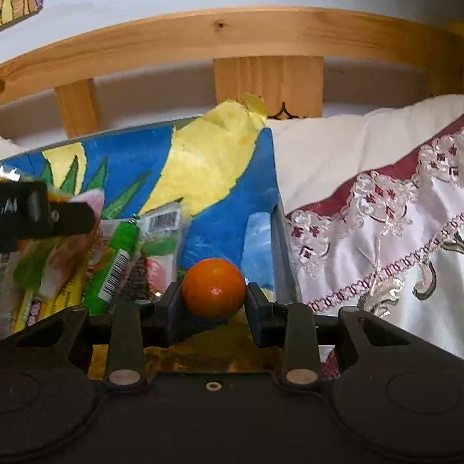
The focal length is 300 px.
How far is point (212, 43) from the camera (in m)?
0.26
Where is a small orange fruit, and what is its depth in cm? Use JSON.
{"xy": [213, 289], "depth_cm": 12.4}
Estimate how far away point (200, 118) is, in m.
0.26
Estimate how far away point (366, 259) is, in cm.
17.1
